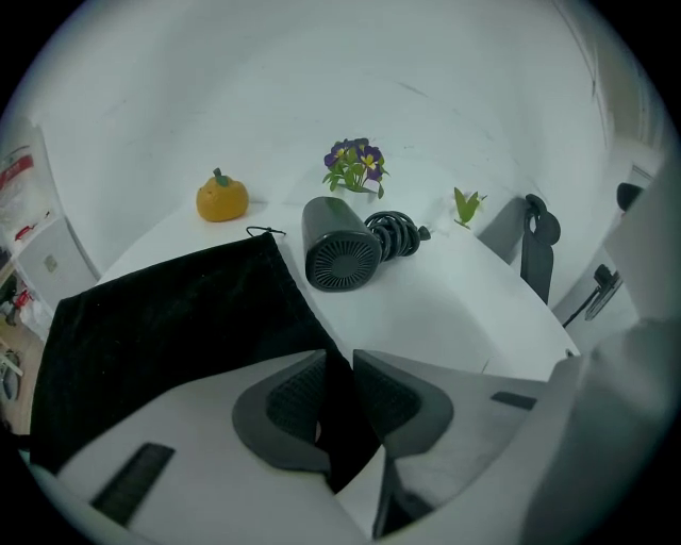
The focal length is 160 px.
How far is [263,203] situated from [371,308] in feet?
1.097

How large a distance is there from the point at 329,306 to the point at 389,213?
141mm

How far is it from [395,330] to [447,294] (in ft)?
0.366

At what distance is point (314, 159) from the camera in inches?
11.88

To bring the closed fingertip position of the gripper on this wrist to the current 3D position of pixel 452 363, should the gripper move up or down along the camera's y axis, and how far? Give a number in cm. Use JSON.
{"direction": "down", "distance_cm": 3.4}

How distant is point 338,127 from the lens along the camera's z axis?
0.264 meters

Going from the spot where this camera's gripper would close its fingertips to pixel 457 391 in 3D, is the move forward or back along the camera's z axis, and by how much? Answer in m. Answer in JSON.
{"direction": "back", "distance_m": 0.063}

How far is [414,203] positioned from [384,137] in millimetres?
188

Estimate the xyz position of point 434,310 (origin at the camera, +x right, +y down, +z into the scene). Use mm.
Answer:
(113, 46, 170)

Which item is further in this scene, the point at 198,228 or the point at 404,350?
the point at 198,228

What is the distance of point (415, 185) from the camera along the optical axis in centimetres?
36.3

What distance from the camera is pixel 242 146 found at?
256 millimetres

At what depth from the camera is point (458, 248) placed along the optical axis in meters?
0.341

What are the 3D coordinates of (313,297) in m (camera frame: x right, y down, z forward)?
(-0.026, 0.027, 0.162)

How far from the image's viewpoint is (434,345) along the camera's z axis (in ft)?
0.446

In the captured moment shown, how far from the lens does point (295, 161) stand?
0.299 meters

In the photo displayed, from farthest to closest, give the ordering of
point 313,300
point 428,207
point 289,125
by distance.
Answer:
1. point 428,207
2. point 289,125
3. point 313,300

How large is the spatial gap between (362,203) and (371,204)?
2.0 cm

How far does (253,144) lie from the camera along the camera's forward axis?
25.9 cm

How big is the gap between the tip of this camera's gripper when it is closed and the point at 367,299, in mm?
68

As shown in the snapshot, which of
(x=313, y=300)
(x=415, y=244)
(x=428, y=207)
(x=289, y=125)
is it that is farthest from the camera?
(x=428, y=207)

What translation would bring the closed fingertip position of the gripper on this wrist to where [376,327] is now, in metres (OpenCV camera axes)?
(0.027, 0.000, 0.036)

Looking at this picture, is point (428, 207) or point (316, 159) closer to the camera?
point (316, 159)

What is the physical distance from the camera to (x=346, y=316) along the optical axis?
150mm

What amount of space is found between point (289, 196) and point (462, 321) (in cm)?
40.0

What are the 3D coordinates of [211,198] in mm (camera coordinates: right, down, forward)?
(-217, -125, 217)

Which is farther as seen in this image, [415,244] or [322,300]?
[415,244]
